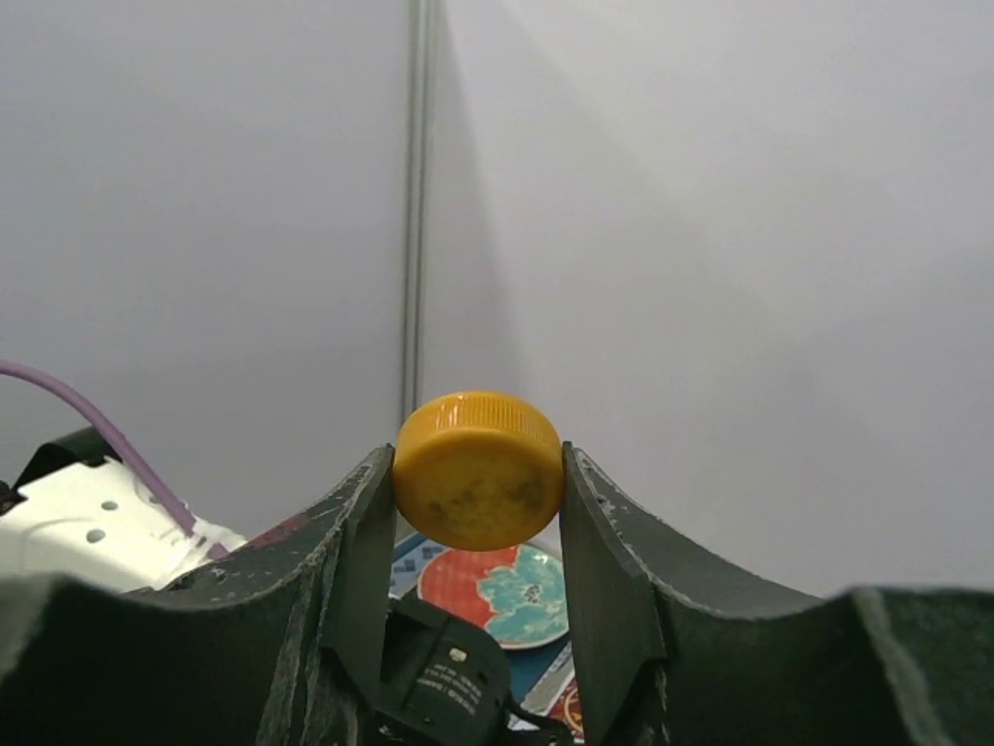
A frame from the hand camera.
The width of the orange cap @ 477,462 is 3.6 centimetres.
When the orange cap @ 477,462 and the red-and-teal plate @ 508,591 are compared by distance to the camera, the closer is the orange cap.
